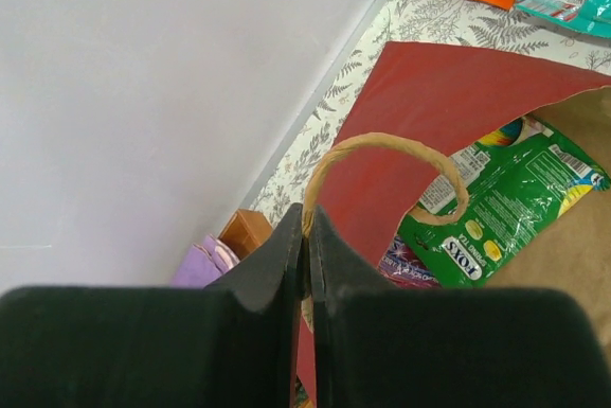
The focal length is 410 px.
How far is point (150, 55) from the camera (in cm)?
46.3
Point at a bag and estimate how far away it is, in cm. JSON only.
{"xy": [590, 259], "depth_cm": 34.4}
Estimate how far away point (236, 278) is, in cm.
8.2
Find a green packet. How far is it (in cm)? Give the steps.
Location: (523, 172)
Edge pixels: (419, 257), (570, 140)
Size in pixels = √((570 - 419)² + (257 - 140)²) = 191 px
Physical size ≈ 16.6 cm
Distance = focal length · physical size / size in pixels = 410 · 16.6 / 191 = 35.6 cm
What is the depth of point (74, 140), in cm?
47.0
